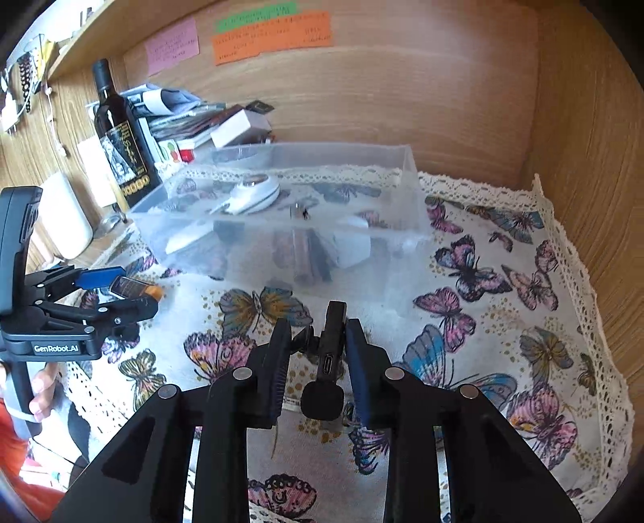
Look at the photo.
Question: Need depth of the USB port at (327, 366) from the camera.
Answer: 10.8 cm

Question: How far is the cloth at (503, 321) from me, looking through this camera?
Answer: 15.2 cm

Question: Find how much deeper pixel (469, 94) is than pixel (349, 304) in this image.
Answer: 5.3 cm

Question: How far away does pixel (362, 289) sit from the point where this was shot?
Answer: 17.5 cm

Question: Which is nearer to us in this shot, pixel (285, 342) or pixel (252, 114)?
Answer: pixel (285, 342)

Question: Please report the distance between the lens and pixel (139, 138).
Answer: 27.1 cm

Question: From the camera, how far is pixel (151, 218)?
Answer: 17.4 cm

